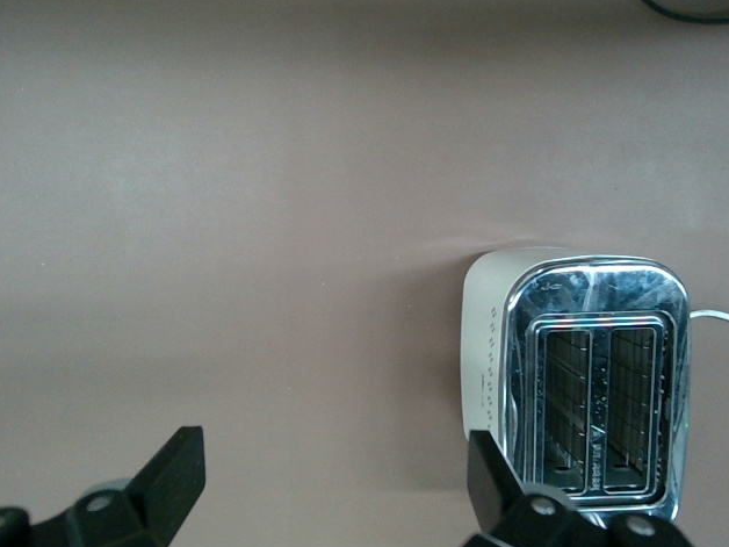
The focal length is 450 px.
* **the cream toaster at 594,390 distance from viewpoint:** 0.355 m
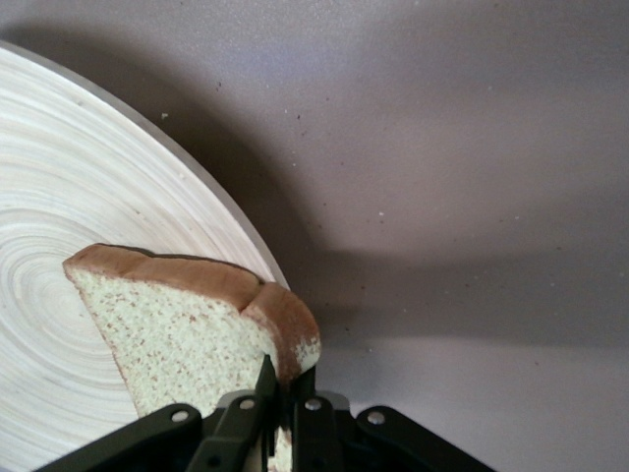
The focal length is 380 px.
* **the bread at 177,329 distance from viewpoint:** 0.151 m
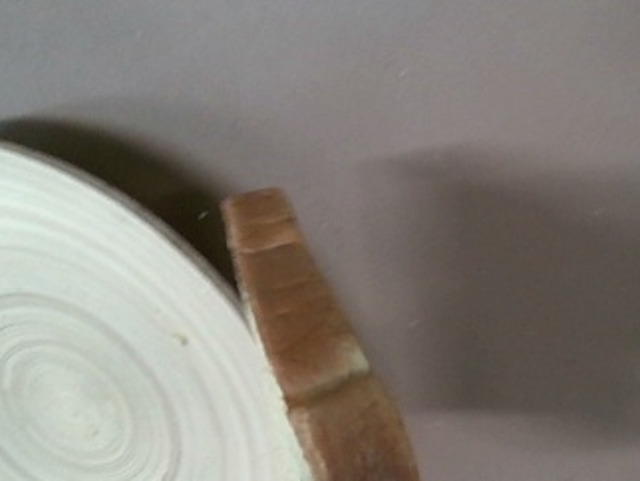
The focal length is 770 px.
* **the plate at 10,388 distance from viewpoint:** 0.410 m
